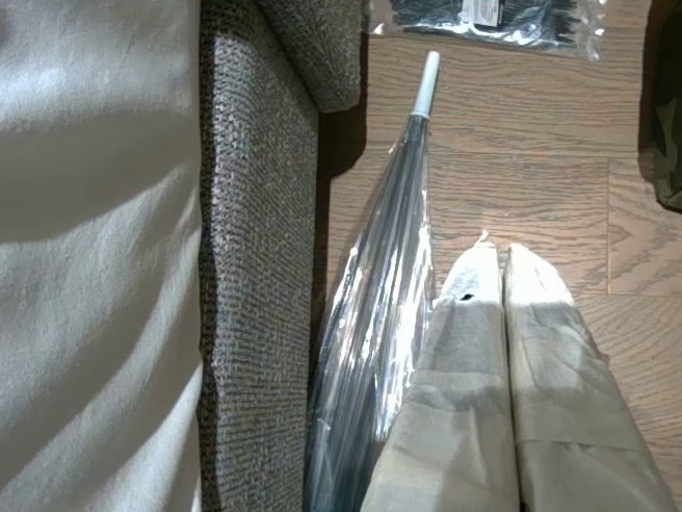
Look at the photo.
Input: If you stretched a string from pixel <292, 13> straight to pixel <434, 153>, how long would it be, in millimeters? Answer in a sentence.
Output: The distance separating pixel <292, 13> and pixel <434, 153> is roughly 303 mm.
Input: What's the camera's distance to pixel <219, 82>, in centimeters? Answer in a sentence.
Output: In this image, the depth of pixel <219, 82> is roughly 34.6 cm.
